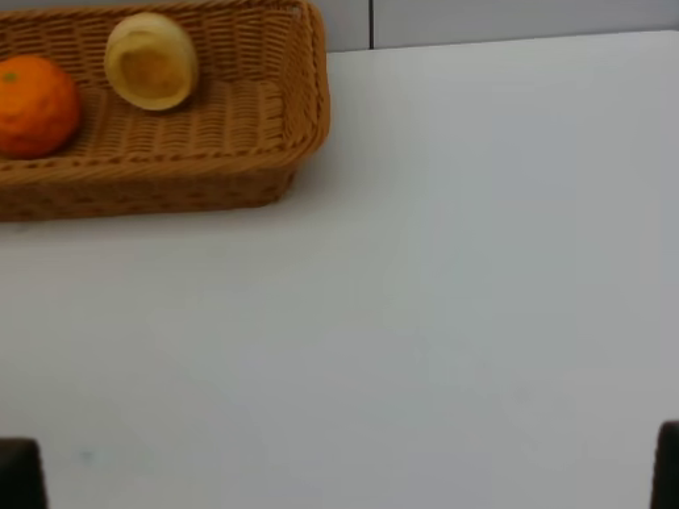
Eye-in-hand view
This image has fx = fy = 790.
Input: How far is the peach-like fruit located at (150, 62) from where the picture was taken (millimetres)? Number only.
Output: 573
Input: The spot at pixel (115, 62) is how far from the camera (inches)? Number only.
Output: 22.2
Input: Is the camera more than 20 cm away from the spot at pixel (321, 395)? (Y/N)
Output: Y.
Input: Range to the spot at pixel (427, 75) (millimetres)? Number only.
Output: 634
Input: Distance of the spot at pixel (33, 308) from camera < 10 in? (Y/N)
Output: N.
